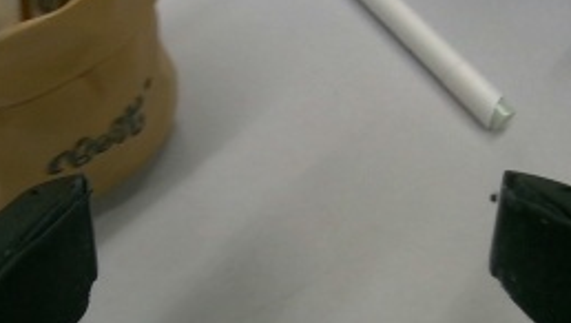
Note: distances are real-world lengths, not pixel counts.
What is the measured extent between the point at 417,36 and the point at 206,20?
9.1 centimetres

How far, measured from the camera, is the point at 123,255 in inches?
6.08

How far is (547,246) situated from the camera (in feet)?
0.27

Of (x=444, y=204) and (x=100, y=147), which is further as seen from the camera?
(x=444, y=204)

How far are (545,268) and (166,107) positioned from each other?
121mm

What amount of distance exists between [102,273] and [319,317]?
0.232 feet

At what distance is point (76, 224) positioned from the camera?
8.2 cm

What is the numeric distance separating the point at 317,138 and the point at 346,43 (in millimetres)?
53

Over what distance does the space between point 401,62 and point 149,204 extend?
0.12 metres

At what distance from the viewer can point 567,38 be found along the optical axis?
228 millimetres

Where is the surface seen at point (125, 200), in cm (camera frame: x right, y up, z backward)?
(-5.7, -1.4, -16.5)

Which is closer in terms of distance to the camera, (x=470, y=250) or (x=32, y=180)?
(x=32, y=180)

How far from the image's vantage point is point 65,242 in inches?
3.06

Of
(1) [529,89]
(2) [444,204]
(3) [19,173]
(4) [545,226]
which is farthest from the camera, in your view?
(1) [529,89]

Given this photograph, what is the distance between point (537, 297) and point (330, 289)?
0.08 m

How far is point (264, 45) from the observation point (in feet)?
0.69

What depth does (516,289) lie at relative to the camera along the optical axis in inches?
3.52

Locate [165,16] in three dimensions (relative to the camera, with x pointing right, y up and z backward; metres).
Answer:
(-0.054, 0.065, -0.213)

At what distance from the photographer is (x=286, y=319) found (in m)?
0.15

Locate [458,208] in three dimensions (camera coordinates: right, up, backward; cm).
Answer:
(6.1, -1.7, -17.6)

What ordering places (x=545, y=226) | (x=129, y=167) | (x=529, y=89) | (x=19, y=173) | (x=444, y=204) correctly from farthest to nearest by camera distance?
(x=529, y=89)
(x=444, y=204)
(x=129, y=167)
(x=19, y=173)
(x=545, y=226)

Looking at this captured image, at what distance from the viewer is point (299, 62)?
205mm
